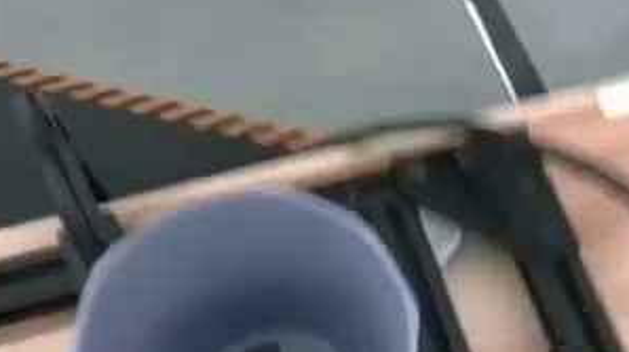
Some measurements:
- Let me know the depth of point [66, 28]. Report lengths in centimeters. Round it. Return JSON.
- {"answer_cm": 134}
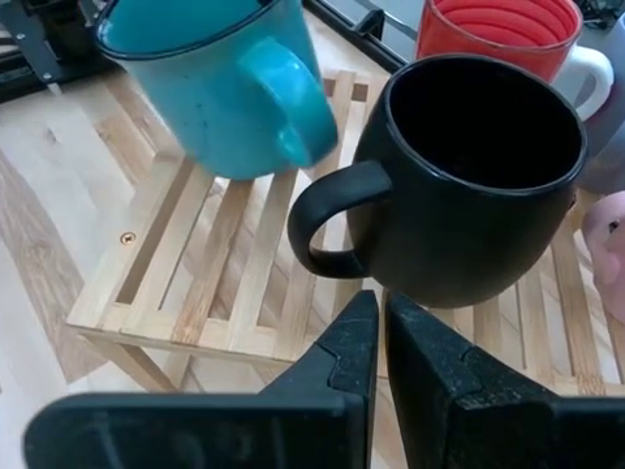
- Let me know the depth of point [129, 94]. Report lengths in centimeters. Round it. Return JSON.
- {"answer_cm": 61}
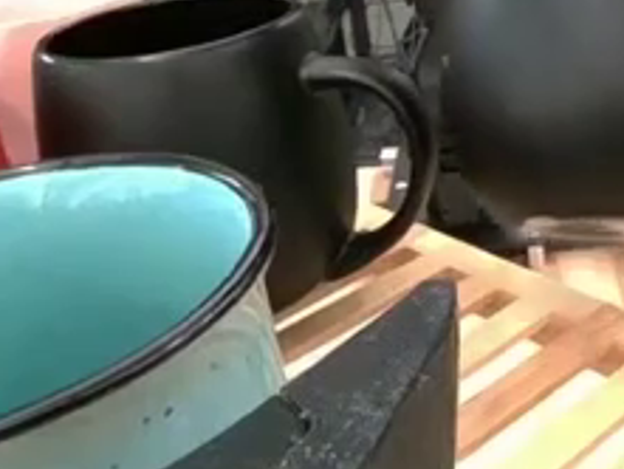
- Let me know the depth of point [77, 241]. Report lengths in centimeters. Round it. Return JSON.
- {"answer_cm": 21}
